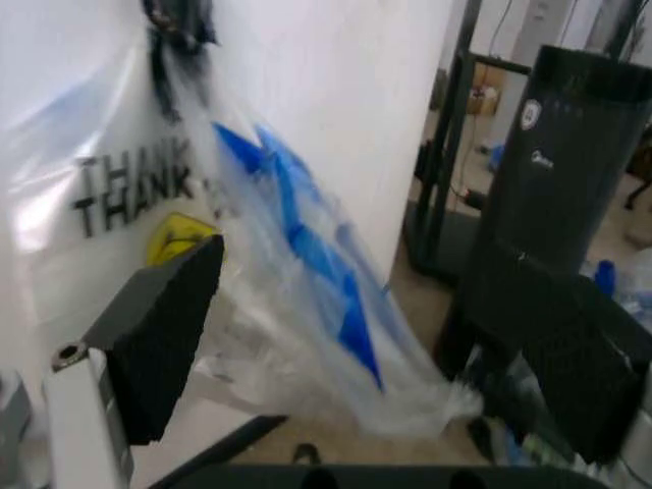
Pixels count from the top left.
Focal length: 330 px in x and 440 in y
When the tall black appliance at pixel column 581, row 174 and the spot at column 430, row 237 are compared by camera distance, the farther is the spot at column 430, row 237.
When the spot at column 171, row 232 and the spot at column 108, row 180 are compared by camera distance, the farther is the spot at column 171, row 232.
When the spot at column 393, row 48 and the spot at column 227, row 118 are compared by camera distance, the farther is the spot at column 393, row 48.
When the spot at column 458, row 55 and the spot at column 52, row 42 are compared by camera distance, the farther is the spot at column 458, row 55.
